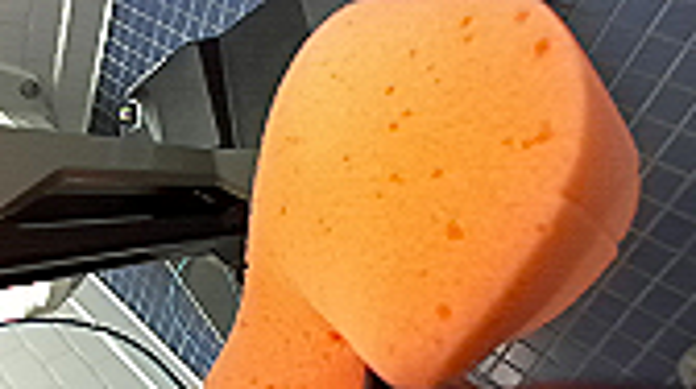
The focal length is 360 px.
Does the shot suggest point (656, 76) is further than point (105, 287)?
No

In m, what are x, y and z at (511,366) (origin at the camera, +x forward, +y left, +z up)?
(0.643, -0.310, -0.301)

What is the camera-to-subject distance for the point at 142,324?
122.0 centimetres

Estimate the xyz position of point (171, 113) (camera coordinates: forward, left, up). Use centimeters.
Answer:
(56.5, 26.0, 13.2)

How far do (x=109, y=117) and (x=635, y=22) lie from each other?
123.4 centimetres

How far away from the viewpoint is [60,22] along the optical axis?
97.4cm

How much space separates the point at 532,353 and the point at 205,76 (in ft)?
2.312

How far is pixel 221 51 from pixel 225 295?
36.6cm

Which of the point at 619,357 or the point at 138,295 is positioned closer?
the point at 619,357

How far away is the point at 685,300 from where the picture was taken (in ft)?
1.716

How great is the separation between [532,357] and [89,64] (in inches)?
53.30

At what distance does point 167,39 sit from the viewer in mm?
925

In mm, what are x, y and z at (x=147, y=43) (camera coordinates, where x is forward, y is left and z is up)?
(958, 508, 411)

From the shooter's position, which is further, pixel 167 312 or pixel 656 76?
pixel 167 312

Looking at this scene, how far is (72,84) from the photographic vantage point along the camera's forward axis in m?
1.070

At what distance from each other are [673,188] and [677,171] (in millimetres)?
24

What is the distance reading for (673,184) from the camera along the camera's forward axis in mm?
506

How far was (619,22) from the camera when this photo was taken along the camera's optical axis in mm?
504

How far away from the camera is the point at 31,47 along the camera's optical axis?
3.121ft

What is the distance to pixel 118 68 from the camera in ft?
3.350

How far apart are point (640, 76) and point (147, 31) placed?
1.065 meters
